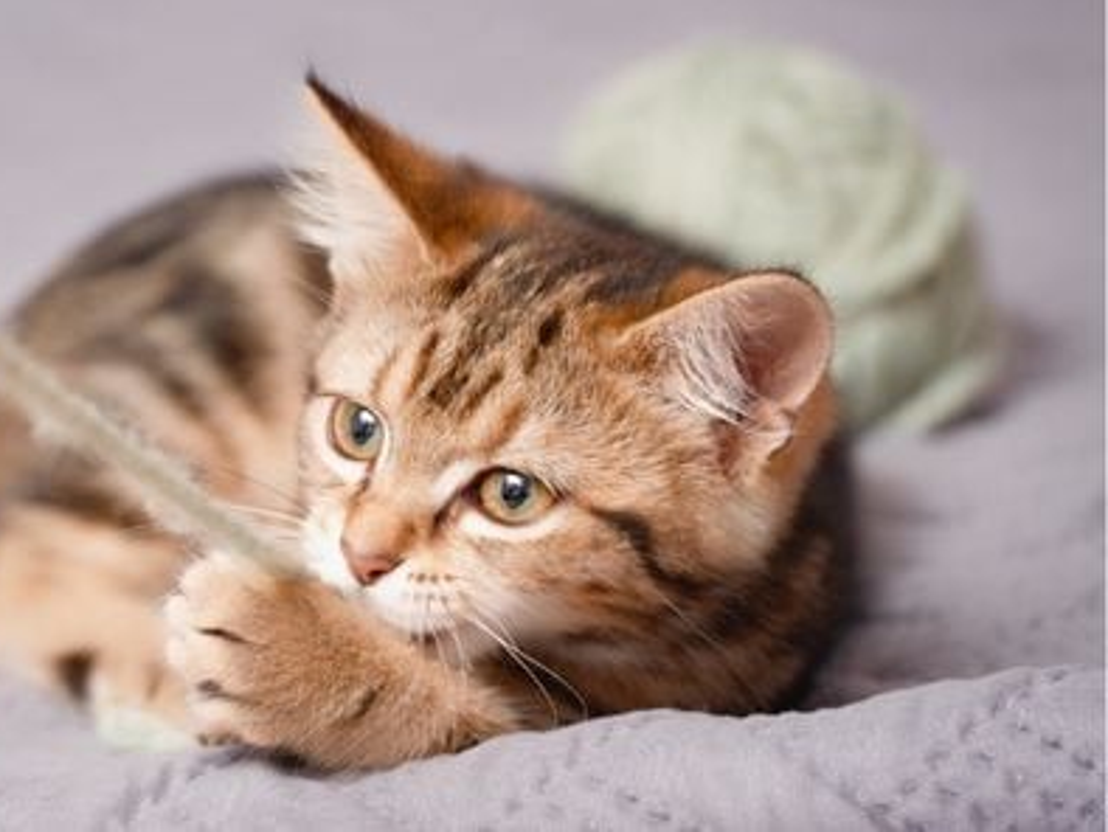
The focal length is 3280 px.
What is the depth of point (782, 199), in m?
0.671
